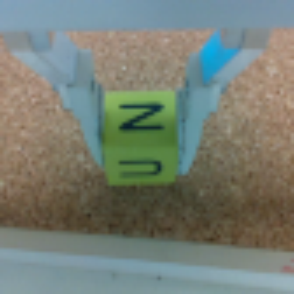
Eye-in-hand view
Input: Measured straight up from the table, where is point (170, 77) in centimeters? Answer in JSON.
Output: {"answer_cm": 0.0}
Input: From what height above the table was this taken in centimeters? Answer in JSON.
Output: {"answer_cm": 19.2}
